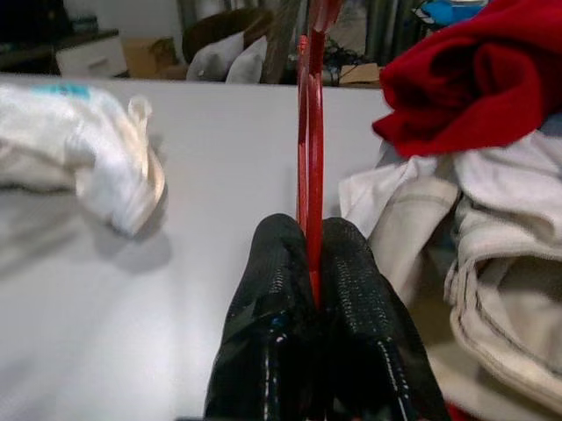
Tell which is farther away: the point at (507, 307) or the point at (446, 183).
the point at (446, 183)

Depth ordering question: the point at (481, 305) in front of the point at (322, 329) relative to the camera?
nope

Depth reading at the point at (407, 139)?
248 millimeters

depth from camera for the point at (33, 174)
331 millimeters

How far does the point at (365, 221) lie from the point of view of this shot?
227 millimeters

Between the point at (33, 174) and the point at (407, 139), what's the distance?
334 millimeters

